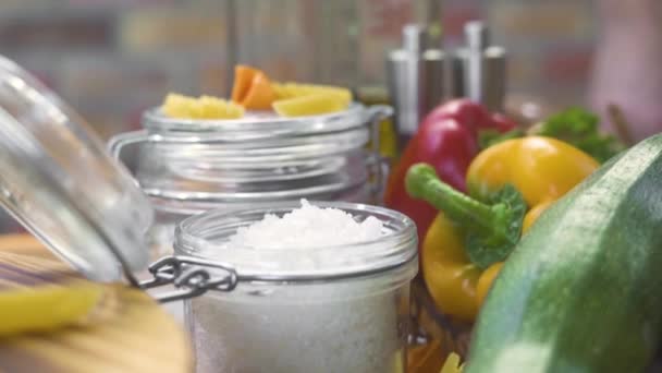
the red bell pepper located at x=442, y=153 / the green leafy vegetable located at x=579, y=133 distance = 3 inches
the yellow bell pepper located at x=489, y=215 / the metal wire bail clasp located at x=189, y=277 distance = 7 inches
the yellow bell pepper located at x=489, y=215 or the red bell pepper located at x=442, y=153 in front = The yellow bell pepper
